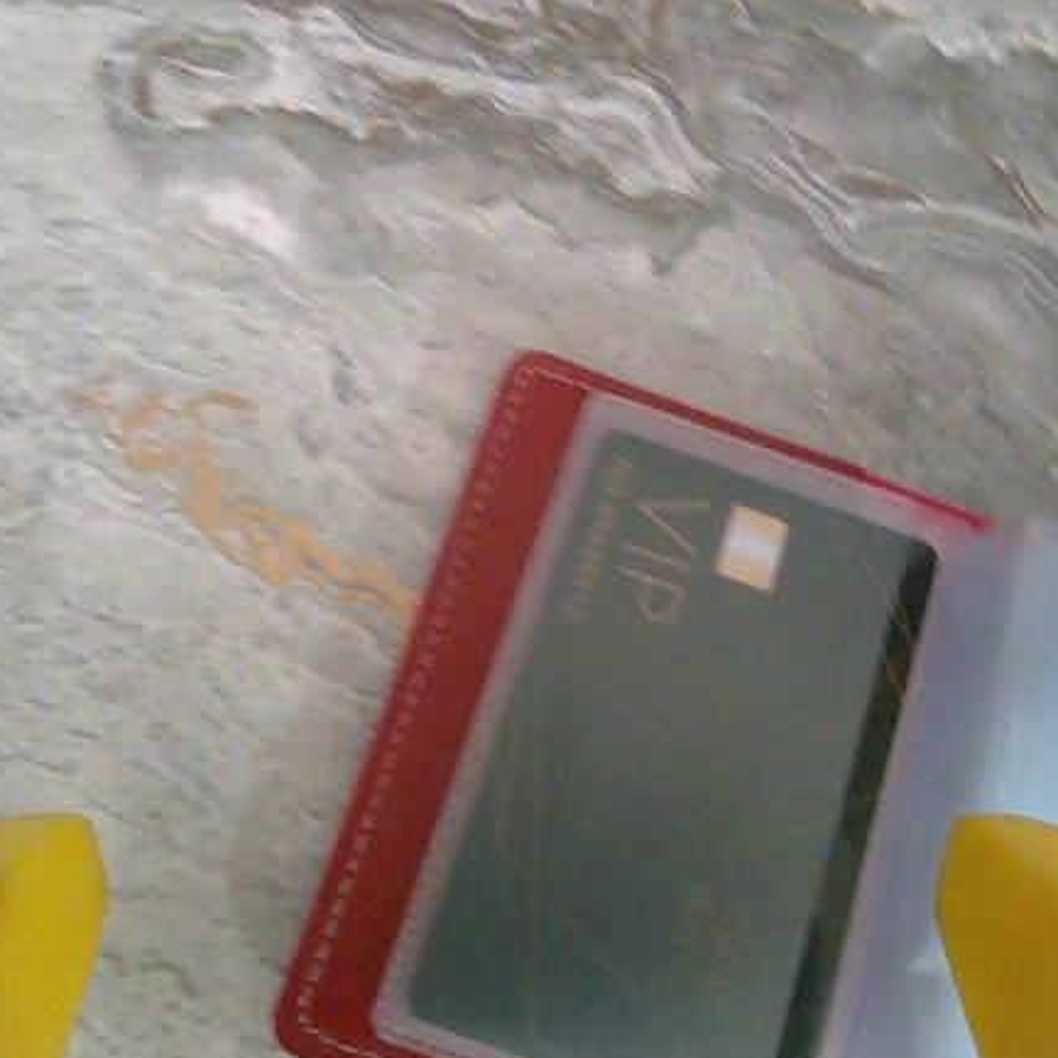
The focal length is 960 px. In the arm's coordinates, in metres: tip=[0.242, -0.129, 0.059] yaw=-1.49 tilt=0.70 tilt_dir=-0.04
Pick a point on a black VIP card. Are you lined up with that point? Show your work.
Black VIP card: at (694, 777)
Spot straight below the gripper: (490, 837)
Error right in the picture ~ 0.029 m
Error up in the picture ~ 0.008 m
Picture right, in the arm's axes = (cos(yaw), sin(yaw)) = (cos(-1.49), sin(-1.49)) = (0.081, -0.997)
Picture up, in the arm's axes = (-sin(yaw), cos(yaw)) = (0.997, 0.081)
Move = error right * picture right + error up * picture up = 0.029 * (0.081, -0.997) + 0.008 * (0.997, 0.081) = (0.010, -0.028) m
New position = tip + move = (0.242, -0.129) + (0.010, -0.028) = (0.252, -0.157) m
Length of the move = sqrt(0.010**2 + (-0.028)**2) = 0.030 m
Lined up (within 0.02 m)? 0.030 >= 0.02, so no
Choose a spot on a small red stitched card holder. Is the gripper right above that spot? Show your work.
Small red stitched card holder: at (405, 753)
Spot straight below the gripper: (490, 837)
Error right in the picture ~ -0.012 m
Error up in the picture ~ 0.011 m
Picture right, in the arm's axes = (cos(yaw), sin(yaw)) = (cos(-1.49), sin(-1.49)) = (0.081, -0.997)
Picture up, in the arm's axes = (-sin(yaw), cos(yaw)) = (0.997, 0.081)
Move = error right * picture right + error up * picture up = -0.012 * (0.081, -0.997) + 0.011 * (0.997, 0.081) = (0.010, 0.013) m
New position = tip + move = (0.242, -0.129) + (0.010, 0.013) = (0.252, -0.116) m
Length of the move = sqrt(0.010**2 + 0.013**2) = 0.016 m
Lined up (within 0.02 m)? 0.016 < 0.02, so yes
